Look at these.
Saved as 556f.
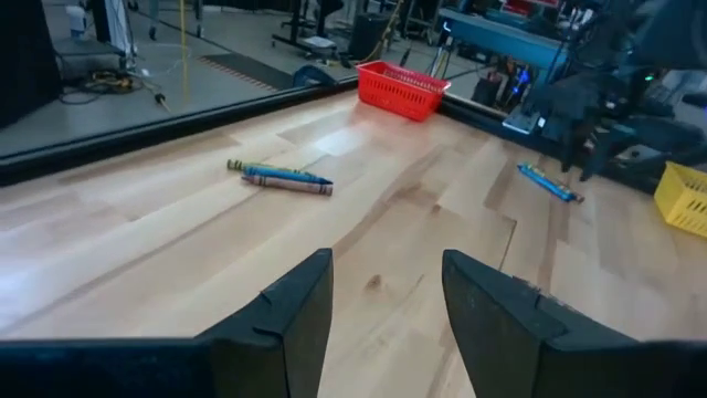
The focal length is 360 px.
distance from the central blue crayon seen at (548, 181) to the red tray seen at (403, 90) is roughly 10.5 inches
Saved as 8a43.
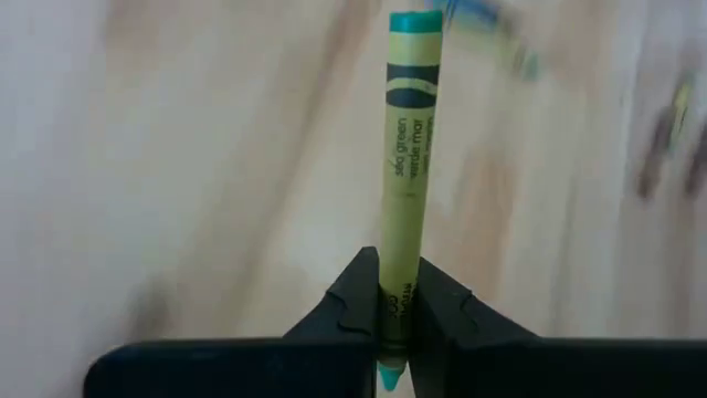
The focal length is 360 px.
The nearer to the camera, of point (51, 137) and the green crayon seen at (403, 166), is the green crayon seen at (403, 166).
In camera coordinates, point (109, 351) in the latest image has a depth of 6.2 inches.
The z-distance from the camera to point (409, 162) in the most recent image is 2.6 inches.
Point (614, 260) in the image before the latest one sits 15.0 inches from the camera.
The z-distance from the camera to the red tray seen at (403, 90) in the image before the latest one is 23.6 inches.
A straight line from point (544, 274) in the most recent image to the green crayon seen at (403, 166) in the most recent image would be 8.1 inches long.
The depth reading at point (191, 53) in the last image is 7.6 inches.
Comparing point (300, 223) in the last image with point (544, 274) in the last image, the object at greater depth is point (544, 274) in the last image.
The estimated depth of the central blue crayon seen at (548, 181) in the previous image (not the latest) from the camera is 19.8 inches.
